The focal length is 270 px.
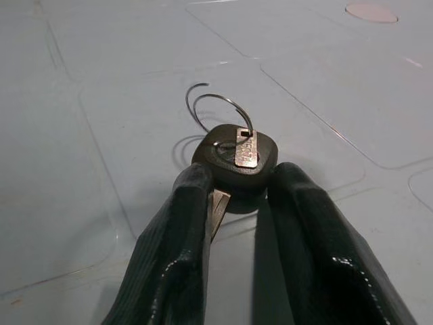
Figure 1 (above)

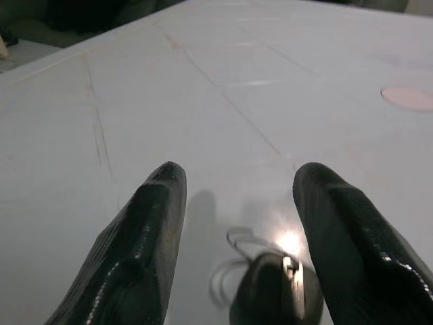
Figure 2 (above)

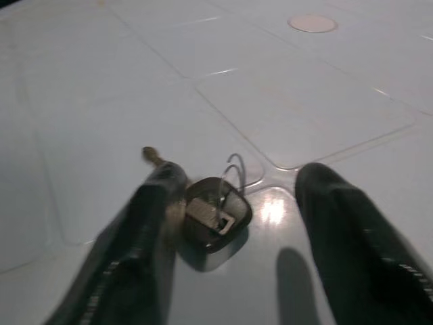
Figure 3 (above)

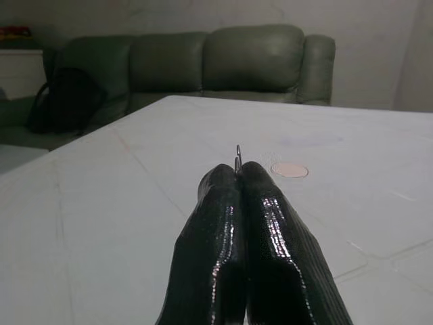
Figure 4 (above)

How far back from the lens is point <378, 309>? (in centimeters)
That's 18 centimetres.
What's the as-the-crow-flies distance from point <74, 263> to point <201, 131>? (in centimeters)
I get 34 centimetres.
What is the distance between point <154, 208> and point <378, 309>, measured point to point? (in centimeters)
About 21 centimetres.
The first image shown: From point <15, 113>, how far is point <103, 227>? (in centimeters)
Straight line: 8 centimetres.
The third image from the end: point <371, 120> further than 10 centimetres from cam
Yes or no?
yes
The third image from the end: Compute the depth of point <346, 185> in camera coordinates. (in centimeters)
The camera is 8 centimetres from point <346, 185>.
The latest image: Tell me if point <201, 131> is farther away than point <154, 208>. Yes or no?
yes
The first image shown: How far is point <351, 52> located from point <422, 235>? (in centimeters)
About 15 centimetres, straight-line.
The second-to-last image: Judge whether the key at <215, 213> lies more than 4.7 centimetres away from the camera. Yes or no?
yes
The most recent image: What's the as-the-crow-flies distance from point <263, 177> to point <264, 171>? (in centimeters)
About 1 centimetre, straight-line.
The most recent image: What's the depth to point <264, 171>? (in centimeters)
Maybe 9 centimetres.
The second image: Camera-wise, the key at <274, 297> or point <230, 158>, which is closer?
the key at <274, 297>
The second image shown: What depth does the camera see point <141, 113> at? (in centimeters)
I'd estimate 23 centimetres.
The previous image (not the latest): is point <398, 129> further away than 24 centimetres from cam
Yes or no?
no
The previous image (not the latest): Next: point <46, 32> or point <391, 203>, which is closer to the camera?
Point <391, 203> is closer to the camera.
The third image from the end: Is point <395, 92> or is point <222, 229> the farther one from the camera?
Point <395, 92> lies farther out.
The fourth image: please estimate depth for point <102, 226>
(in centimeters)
Looks like 27 centimetres.
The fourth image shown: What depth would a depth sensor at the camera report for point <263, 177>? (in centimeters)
Its depth is about 8 centimetres.
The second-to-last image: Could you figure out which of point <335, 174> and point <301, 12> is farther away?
Point <301, 12>, by depth.
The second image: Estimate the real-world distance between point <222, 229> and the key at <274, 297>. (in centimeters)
Roughly 4 centimetres in a straight line.
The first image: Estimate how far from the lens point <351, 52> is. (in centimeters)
I'd estimate 20 centimetres.
